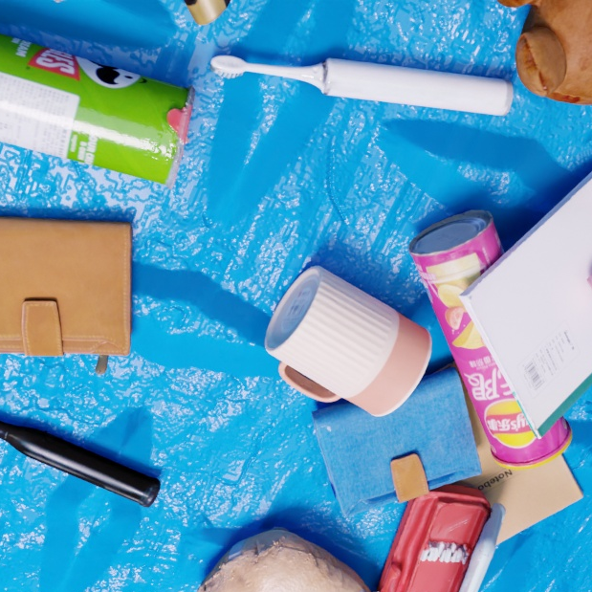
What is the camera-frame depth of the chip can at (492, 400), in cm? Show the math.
Edges: (445, 218), (536, 465)
Real size parallel to the image plane ≈ 21.4 cm
Size in the image = √((536 − 445)² + (465 − 218)²) = 263 px
Focal length ≈ 880 px
Distance from the camera = focal length × real size ÷ size in the image = 880 × 21.4 ÷ 263 = 71.6 cm
